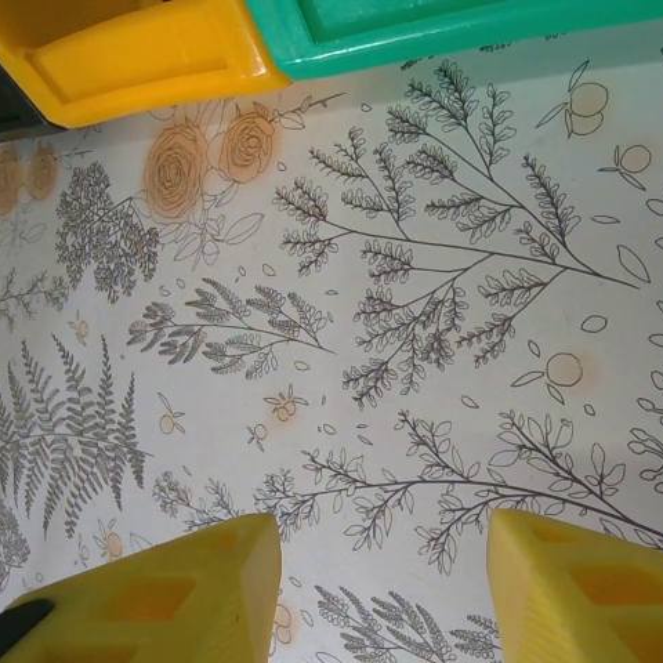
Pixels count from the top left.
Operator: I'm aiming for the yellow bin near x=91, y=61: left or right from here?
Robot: left
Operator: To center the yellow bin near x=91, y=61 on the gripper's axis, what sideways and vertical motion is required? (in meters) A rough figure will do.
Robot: left 0.09 / up 0.08
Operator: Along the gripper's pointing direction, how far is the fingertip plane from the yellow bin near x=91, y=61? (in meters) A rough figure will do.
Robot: 0.13
